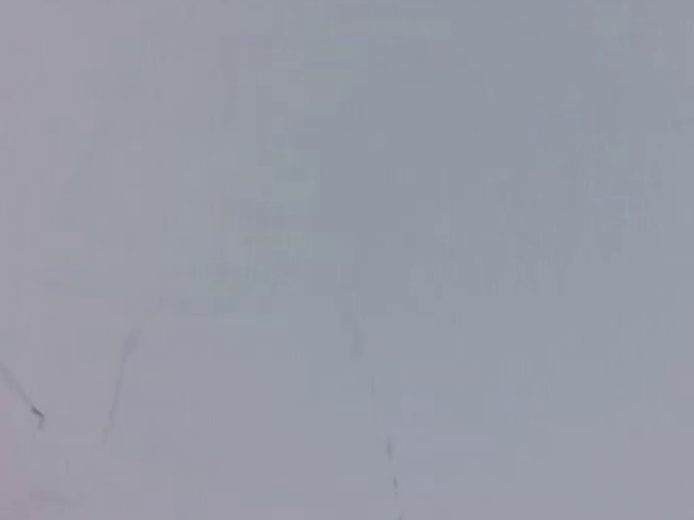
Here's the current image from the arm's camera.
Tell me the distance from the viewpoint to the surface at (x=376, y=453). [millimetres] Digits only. 630
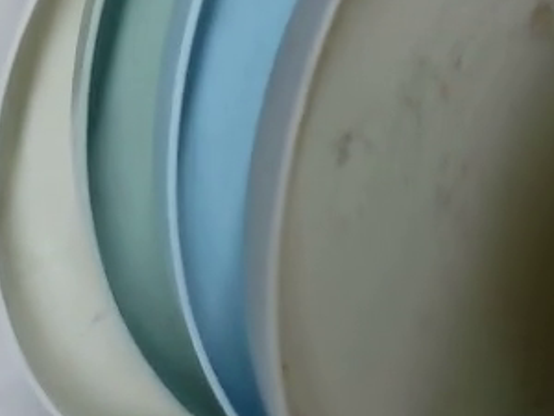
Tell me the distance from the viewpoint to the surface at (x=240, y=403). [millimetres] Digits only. 203
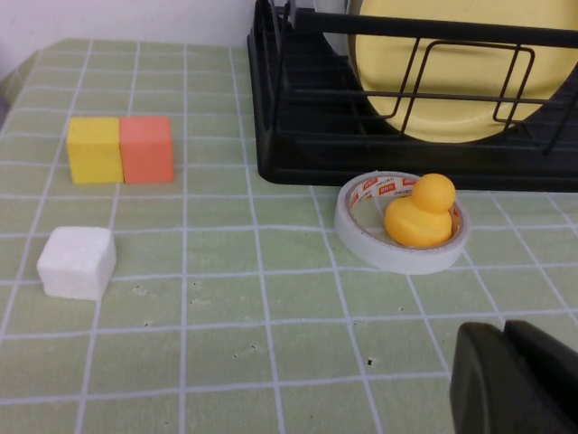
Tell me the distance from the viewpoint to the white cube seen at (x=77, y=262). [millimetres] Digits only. 319
